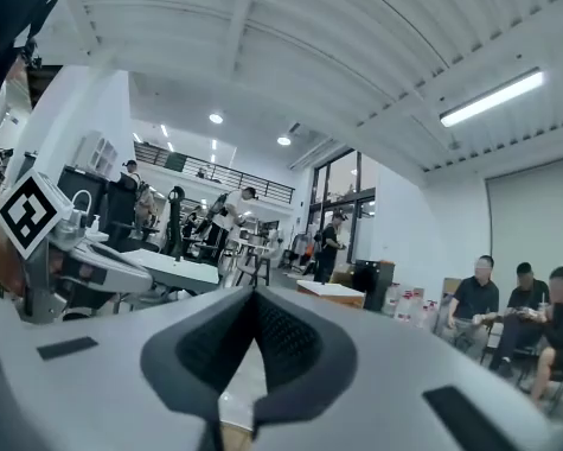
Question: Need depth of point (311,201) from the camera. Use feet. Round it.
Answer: 25 ft

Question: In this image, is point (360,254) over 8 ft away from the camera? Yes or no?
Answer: yes

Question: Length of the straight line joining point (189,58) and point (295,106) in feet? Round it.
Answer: 4 ft

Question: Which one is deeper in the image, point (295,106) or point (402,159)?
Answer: point (402,159)

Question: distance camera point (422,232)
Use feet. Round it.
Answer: 10 ft

